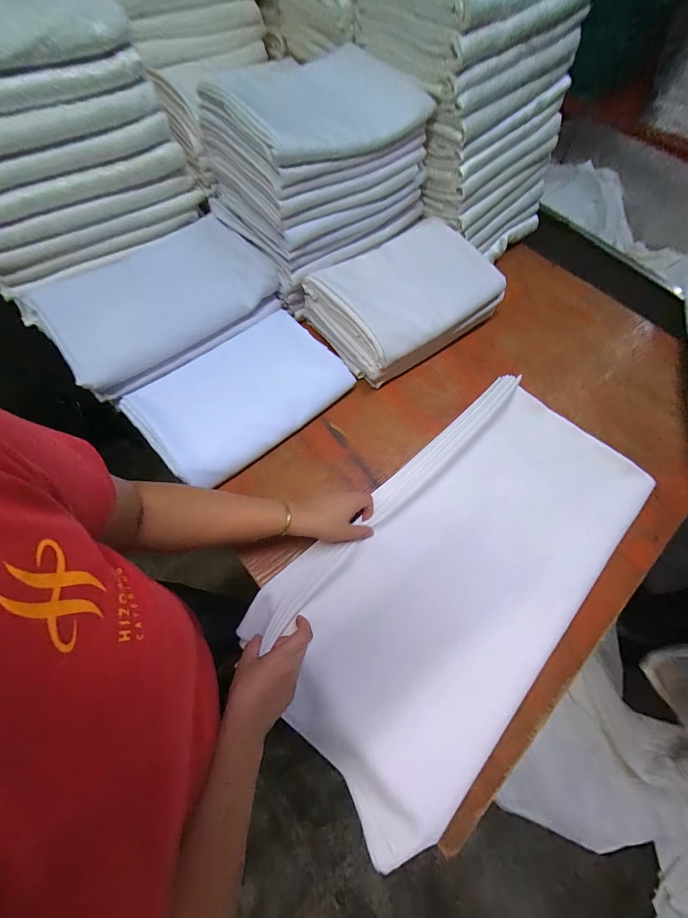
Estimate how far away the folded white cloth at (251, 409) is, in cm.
62.8
